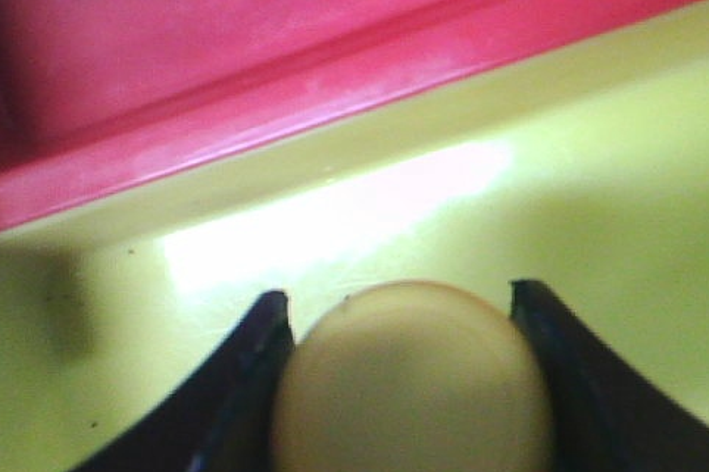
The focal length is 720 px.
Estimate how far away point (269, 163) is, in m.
0.180
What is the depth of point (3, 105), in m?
0.218
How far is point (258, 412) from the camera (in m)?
0.086
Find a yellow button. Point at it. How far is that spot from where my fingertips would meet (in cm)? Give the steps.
Where the fingertips would meet: at (413, 345), depth ≈ 11.7 cm
Yellow button: at (415, 406), depth ≈ 8.9 cm
Forward = object depth − fingertip depth = 8.9 − 11.7 = -2.8 cm
Right of the fingertips ≈ -0.1 cm
Down from the fingertips ≈ 0.0 cm
Total distance = √(forward² + right² + down²) = √((-2.8)² + (-0.1)² + 0.0²) = 2.8 cm
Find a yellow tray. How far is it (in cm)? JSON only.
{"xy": [670, 166], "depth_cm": 17.7}
